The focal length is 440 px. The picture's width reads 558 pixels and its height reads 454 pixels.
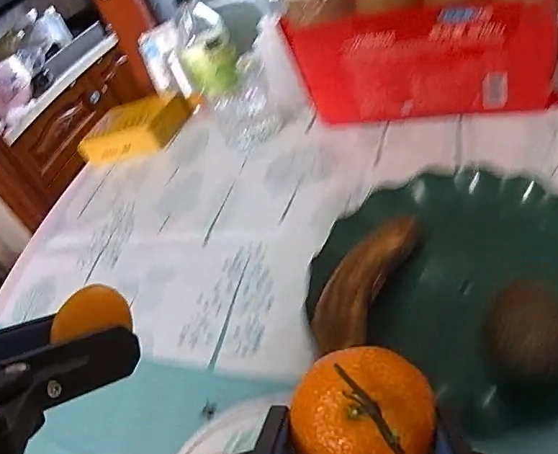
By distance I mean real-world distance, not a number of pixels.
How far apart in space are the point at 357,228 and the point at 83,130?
151.6 cm

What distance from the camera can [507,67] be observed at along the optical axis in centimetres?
39.0

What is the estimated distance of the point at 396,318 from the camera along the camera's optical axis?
0.995ft

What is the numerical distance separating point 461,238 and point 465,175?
0.06 metres

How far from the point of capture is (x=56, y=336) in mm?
147

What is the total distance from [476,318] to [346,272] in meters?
0.10

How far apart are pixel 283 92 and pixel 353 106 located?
0.454 ft

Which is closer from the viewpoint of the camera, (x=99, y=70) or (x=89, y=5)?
(x=99, y=70)

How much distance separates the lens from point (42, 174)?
4.552ft

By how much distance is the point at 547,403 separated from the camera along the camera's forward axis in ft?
0.68

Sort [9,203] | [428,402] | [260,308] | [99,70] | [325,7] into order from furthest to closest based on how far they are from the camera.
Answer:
[99,70], [9,203], [325,7], [260,308], [428,402]

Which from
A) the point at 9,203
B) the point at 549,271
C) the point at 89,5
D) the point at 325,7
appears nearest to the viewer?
the point at 549,271

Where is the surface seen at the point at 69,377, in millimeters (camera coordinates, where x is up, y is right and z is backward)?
(-42, -66, -118)

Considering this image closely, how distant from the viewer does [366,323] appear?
0.933ft

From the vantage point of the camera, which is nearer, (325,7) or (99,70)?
(325,7)

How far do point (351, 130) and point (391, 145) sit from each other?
0.06m

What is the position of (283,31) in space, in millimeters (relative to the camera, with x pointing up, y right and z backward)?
(210, -3, -440)

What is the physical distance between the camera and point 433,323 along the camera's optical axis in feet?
0.95

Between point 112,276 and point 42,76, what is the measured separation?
52.24 inches

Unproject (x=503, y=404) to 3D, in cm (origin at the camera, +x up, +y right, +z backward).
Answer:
(-10.6, 13.5, -22.6)

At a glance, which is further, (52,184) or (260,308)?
(52,184)

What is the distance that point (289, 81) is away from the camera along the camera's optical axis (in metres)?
0.58

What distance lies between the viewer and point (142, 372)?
36.5 cm
